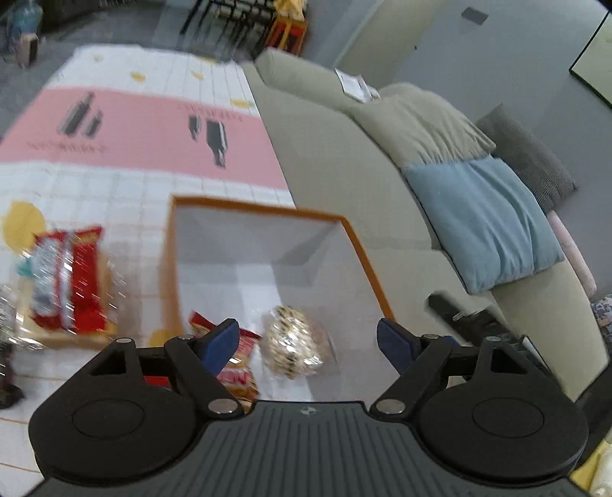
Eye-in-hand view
The point at (367, 275) lies at roughly 31.9 cm from the camera.
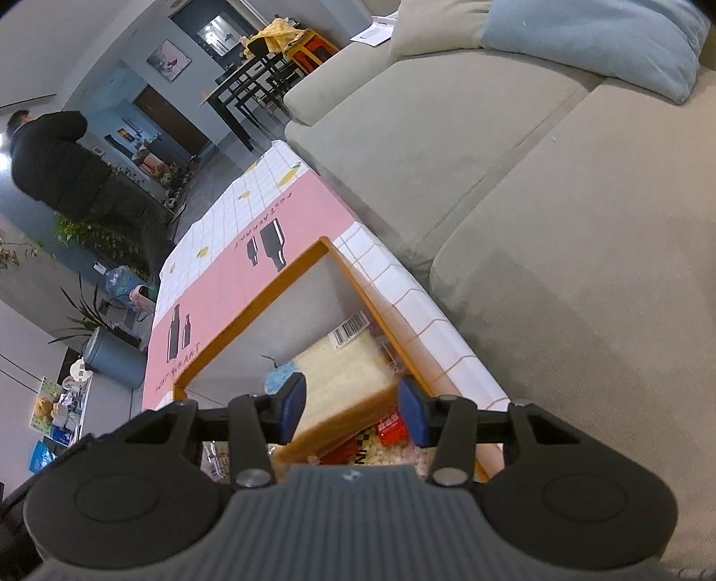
The point at (505, 69) lies at roughly 42.7 cm from the camera.
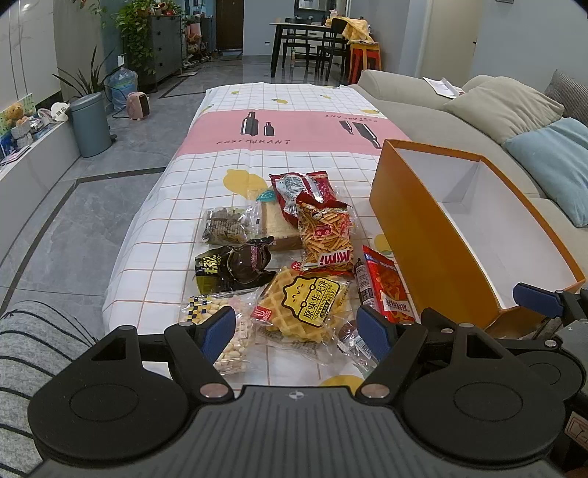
The point at (330, 83) lies at roughly 287.9 cm from the camera.
